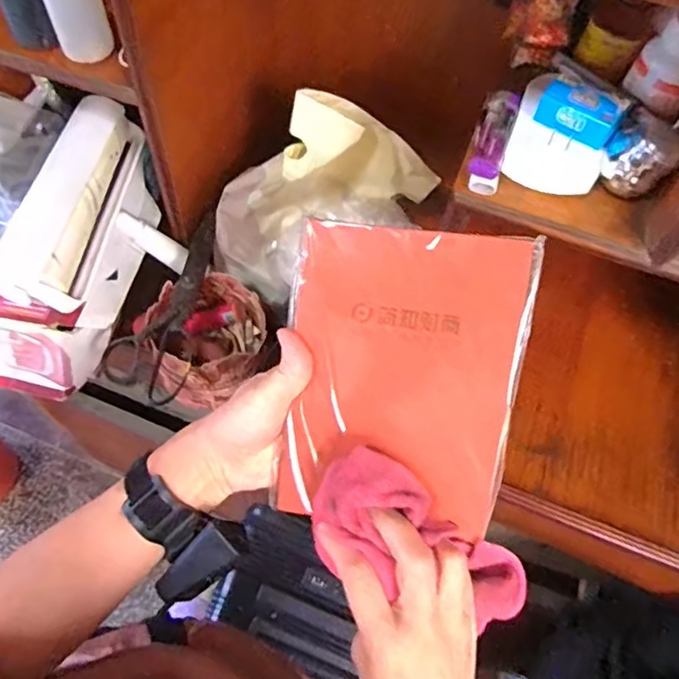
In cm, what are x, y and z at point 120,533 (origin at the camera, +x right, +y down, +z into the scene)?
(-15.8, 13.9, 40.5)

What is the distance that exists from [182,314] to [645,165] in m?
0.417

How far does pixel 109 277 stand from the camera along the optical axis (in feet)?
1.865

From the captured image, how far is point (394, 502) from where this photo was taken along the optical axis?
364 millimetres

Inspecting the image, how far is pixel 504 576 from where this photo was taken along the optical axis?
1.336ft

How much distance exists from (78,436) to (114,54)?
1.361m

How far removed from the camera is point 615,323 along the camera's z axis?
0.714 m

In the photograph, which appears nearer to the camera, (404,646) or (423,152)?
(404,646)

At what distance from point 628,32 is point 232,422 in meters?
0.412

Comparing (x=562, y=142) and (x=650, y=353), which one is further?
(x=650, y=353)

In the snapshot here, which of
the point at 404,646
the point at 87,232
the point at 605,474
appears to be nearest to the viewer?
the point at 404,646

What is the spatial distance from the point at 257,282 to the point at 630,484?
1.496ft

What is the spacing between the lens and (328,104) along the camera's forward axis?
58.4cm

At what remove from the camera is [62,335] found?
53.2cm

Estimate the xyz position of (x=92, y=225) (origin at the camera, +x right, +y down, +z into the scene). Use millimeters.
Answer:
(-248, -115, 557)

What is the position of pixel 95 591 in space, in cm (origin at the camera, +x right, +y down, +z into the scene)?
(-17.1, 17.5, 39.3)

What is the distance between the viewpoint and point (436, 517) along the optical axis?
0.385 meters

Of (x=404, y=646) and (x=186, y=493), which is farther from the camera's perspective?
(x=186, y=493)

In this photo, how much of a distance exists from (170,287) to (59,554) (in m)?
0.292

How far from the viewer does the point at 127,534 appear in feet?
1.333

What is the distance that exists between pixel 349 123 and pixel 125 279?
0.283 metres

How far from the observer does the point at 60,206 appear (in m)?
0.540

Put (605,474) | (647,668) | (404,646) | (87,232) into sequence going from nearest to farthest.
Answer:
(404,646) < (87,232) < (605,474) < (647,668)
